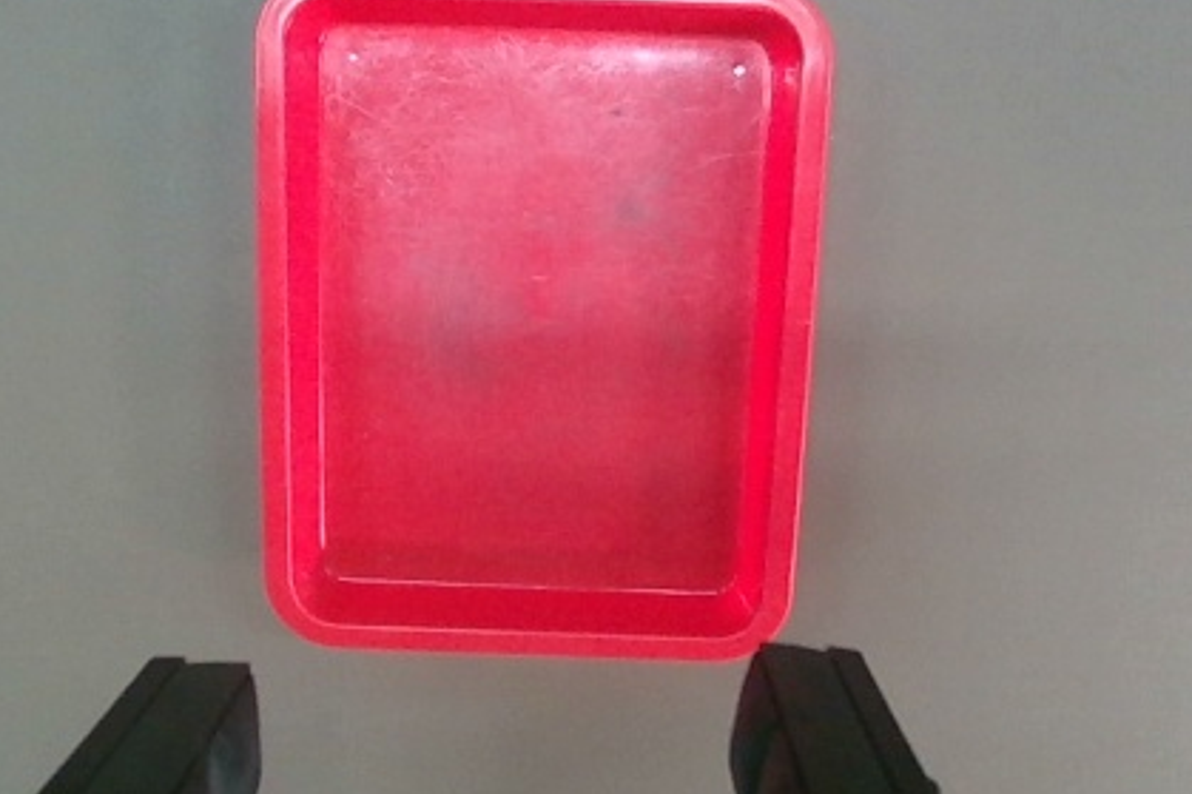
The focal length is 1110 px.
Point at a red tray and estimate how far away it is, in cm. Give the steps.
Pixel: (541, 180)
Edges: (263, 304), (812, 321)
Size in the image = sqrt((812 - 263)^2 + (321 - 304)^2) = 549 px
Physical size ≈ 26.4 cm
Distance from the camera = focal length * physical size / size in the image = 1110 * 26.4 / 549 = 53.4 cm
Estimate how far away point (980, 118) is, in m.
0.536
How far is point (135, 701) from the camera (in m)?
0.177
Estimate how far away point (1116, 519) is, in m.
0.572
